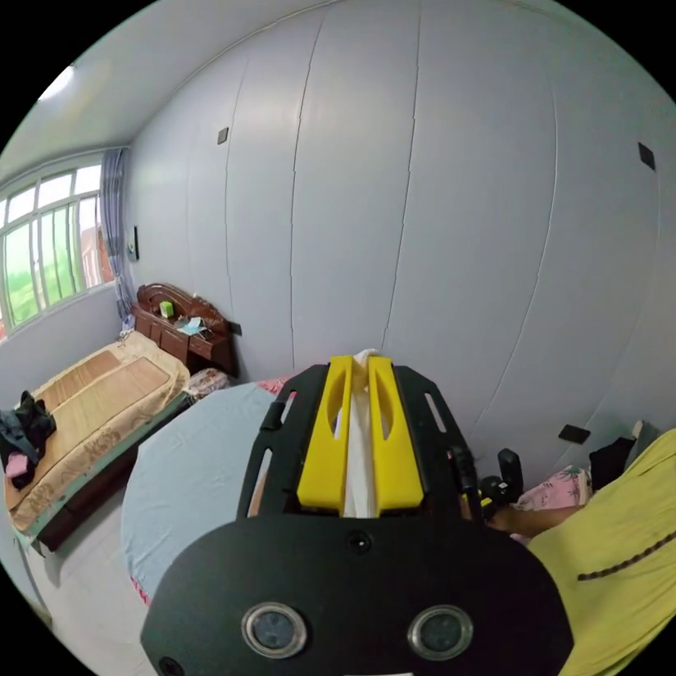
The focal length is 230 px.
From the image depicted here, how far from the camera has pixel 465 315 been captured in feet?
3.261

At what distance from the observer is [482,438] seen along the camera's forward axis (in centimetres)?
114.3

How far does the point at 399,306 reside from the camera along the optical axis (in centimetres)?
114.6

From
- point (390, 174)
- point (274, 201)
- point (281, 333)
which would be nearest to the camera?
point (390, 174)

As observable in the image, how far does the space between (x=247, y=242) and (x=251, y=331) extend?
676 millimetres

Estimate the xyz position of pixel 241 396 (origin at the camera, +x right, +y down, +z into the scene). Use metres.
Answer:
(-0.593, 0.343, 1.306)

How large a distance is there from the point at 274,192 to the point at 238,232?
0.424 metres

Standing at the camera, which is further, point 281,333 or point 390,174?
point 281,333

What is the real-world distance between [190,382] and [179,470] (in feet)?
3.793

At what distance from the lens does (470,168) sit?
742mm

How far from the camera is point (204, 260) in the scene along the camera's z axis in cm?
179.3

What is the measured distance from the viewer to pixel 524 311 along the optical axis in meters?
0.837

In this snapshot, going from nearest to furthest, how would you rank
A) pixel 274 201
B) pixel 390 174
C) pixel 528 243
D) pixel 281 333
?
pixel 528 243 → pixel 390 174 → pixel 274 201 → pixel 281 333

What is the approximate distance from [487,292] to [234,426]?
1.412 metres

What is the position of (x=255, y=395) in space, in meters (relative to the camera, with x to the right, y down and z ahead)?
(-0.509, 0.337, 1.327)

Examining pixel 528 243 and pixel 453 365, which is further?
pixel 453 365

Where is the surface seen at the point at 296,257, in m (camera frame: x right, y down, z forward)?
(-0.254, -0.481, 1.337)

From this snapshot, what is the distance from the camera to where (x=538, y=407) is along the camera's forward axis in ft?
2.992

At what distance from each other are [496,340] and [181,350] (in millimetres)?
2514

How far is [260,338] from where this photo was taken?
1756 millimetres

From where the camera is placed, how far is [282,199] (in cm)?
123.3

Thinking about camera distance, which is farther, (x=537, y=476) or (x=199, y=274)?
(x=199, y=274)

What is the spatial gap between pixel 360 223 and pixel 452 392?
40.33 inches
